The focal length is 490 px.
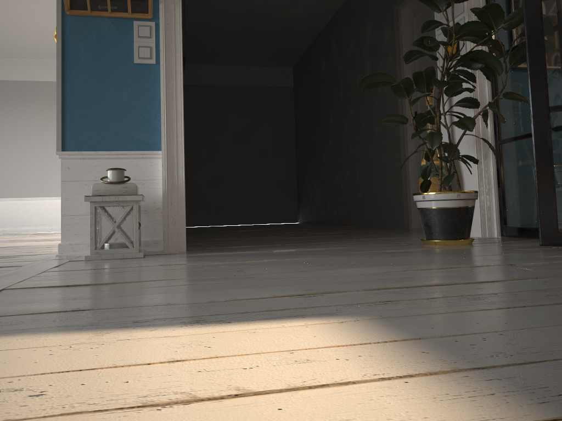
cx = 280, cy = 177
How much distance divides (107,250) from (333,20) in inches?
214

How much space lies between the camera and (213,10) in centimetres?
663

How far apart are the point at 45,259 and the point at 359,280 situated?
1875mm

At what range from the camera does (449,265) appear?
174 cm

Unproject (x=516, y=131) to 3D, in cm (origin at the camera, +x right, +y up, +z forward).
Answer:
(152, 30, 313)

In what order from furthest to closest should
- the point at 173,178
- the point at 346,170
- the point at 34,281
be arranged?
the point at 346,170 > the point at 173,178 > the point at 34,281

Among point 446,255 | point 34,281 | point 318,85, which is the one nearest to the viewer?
point 34,281

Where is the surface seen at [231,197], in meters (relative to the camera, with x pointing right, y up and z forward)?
(-0.92, -0.37, 8.97)

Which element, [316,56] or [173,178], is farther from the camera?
[316,56]

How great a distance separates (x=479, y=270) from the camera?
1.59 meters

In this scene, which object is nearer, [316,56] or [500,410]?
[500,410]

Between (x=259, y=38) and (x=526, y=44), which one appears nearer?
(x=526, y=44)

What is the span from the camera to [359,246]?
2757mm

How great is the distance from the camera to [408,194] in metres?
4.90

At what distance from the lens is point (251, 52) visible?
8.43 m

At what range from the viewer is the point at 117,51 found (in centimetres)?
288

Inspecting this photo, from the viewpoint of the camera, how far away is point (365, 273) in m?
1.61

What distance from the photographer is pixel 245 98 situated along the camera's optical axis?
9.17m

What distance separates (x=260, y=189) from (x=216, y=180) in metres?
0.85

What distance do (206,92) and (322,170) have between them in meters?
2.88

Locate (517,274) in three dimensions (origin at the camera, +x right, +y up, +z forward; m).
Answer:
(0.71, -0.29, 1.45)

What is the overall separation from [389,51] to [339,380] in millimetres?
4944

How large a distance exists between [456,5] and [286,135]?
5929 mm
